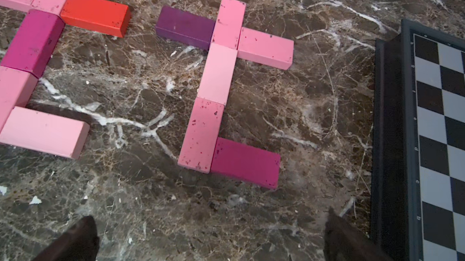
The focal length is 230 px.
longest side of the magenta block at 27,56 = 6 centimeters
